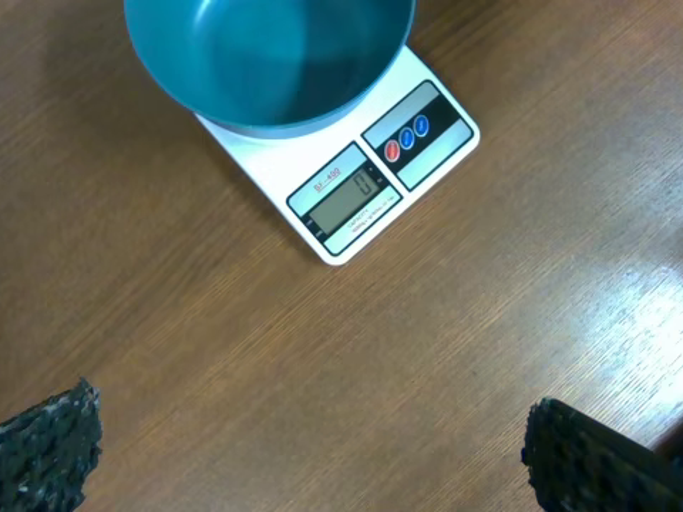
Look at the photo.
The camera's distance to the spot at pixel <34, 356> comes out to 33 centimeters.
Relative to the camera, the spot at pixel <46, 262> sits at a depth of 34 centimeters.
The actual distance between the spot at pixel <46, 262> and the spot at pixel <34, 356> is close to 7 centimeters.
In this image, the depth of the spot at pixel <286, 120> is roughly 32 centimeters.
The spot at pixel <531, 252> is at a depth of 35 centimeters.
The distance separating the spot at pixel <286, 120> and the spot at pixel <417, 202> is roughly 12 centimeters.
Between the spot at pixel <108, 367> and the spot at pixel <542, 30>, the distance is 43 centimeters.
